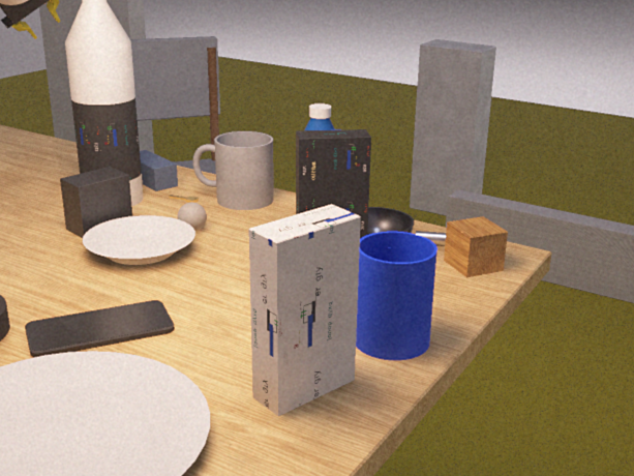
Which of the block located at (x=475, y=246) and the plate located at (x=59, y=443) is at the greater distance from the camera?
The block is further away.

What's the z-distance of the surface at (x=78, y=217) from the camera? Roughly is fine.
About 109 centimetres.

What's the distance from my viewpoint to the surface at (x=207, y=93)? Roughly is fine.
The surface at (x=207, y=93) sits about 259 centimetres away.

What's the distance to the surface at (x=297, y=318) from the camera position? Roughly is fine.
Maybe 71 centimetres.

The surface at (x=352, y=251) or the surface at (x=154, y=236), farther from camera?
Probably the surface at (x=154, y=236).

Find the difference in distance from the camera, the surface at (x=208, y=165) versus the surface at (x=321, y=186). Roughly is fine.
Around 166 centimetres deeper.

